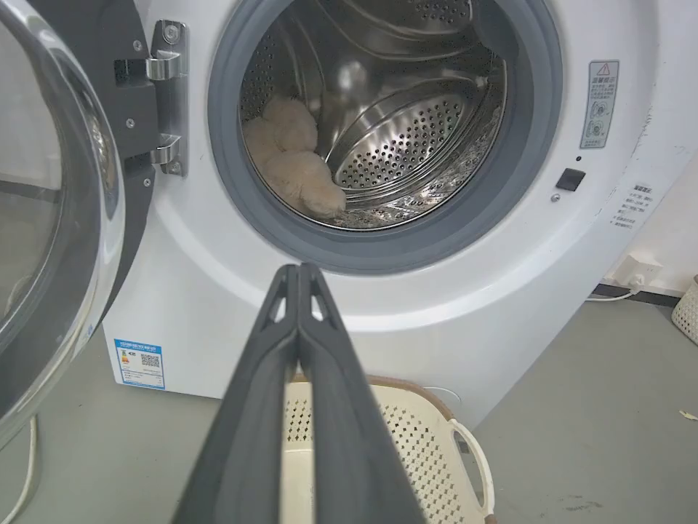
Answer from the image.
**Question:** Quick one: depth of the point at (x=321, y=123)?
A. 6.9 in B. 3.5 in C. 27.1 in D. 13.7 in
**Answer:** C.

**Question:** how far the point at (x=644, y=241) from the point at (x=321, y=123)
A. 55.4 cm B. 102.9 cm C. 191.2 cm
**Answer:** B.

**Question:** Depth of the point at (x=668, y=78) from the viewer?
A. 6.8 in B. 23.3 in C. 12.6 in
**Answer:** C.

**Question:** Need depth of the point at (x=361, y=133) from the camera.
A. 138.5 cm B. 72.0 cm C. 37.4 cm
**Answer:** B.

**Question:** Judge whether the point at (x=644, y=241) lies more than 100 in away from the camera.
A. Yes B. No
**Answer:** B.

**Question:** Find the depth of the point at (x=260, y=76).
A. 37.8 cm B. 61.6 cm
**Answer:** B.

